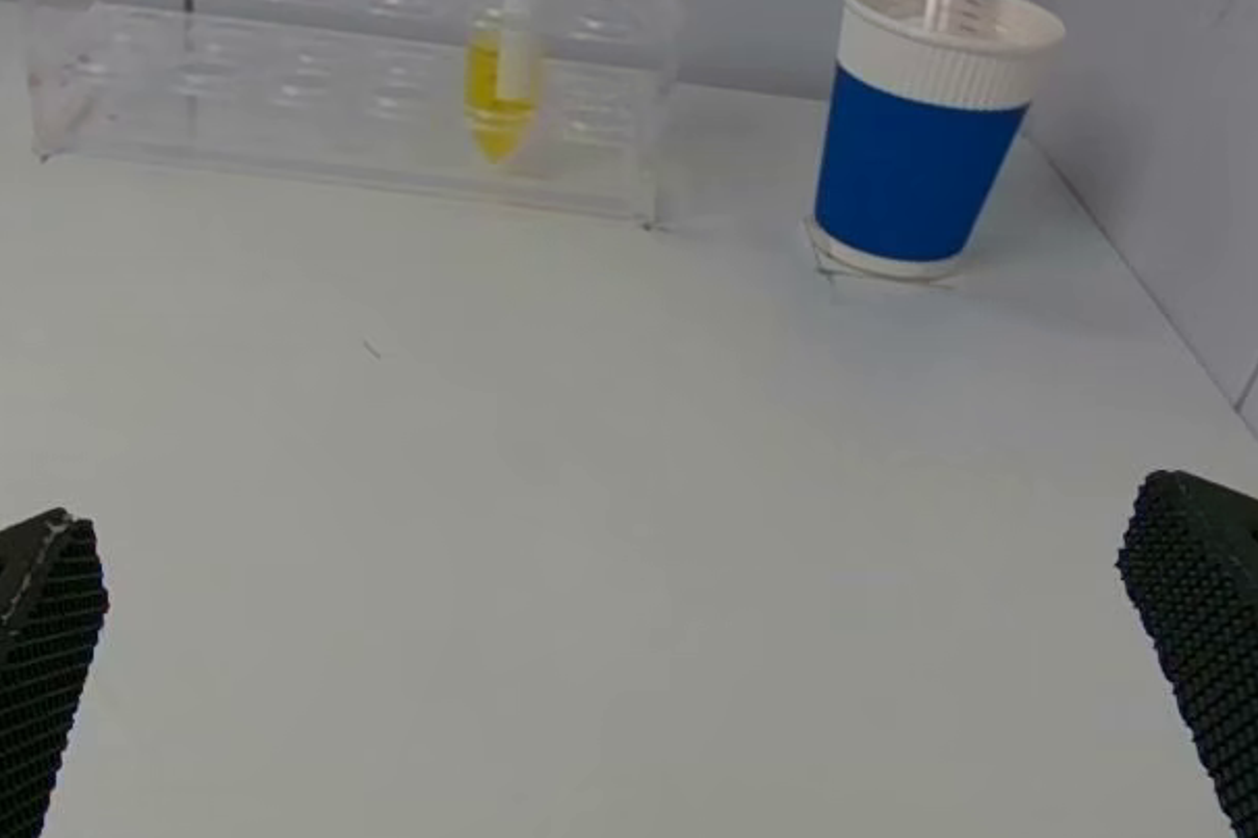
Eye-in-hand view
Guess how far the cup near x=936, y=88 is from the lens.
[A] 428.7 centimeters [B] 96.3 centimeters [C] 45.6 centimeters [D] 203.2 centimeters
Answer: C
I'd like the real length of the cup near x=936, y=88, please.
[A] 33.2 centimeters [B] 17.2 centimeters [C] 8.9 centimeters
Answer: C
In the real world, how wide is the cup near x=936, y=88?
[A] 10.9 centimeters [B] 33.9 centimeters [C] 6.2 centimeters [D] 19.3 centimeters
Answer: C
